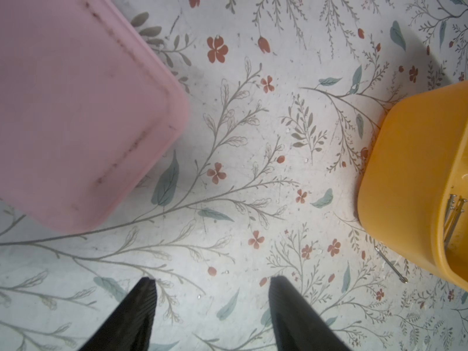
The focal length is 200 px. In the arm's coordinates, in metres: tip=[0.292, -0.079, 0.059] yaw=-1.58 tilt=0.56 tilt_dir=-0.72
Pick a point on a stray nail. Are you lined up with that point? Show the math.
Stray nail: pixel (390, 264)
Going straight down, the gripper lands at: (185, 248)
Gap right in the picture ≈ 0.245 m
Gap up in the picture ≈ -0.054 m
Picture right, in the arm's axes = (cos(yaw), sin(yaw)) = (cos(-1.58), sin(-1.58)) = (-0.009, -1.000)
Picture up, in the arm's axes = (-sin(yaw), cos(yaw)) = (1.000, -0.009)
Move = gap right × picture right + gap up × picture up = 0.245 × (-0.009, -1.000) + (-0.054) × (1.000, -0.009) = (-0.056, -0.245) m
New position = tip + move = (0.292, -0.079) + (-0.056, -0.245) = (0.236, -0.324) m
Length of the move = √((-0.056)² + (-0.245)²) = 0.251 m
Lined up (within 0.02 m)? 0.251 ≥ 0.02, so no
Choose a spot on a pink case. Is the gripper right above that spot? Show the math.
Pink case: pixel (36, 106)
Going straight down, the gripper lands at: (185, 248)
Gap right in the picture ≈ -0.069 m
Gap up in the picture ≈ 0.077 m
Picture right, in the arm's axes = (cos(yaw), sin(yaw)) = (cos(-1.58), sin(-1.58)) = (-0.009, -1.000)
Picture up, in the arm's axes = (-sin(yaw), cos(yaw)) = (1.000, -0.009)
Move = gap right × picture right + gap up × picture up = -0.069 × (-0.009, -1.000) + 0.077 × (1.000, -0.009) = (0.078, 0.068) m
New position = tip + move = (0.292, -0.079) + (0.078, 0.068) = (0.370, -0.011) m
Length of the move = √(0.078² + 0.068²) = 0.103 m
Lined up (within 0.02 m)? 0.103 ≥ 0.02, so no
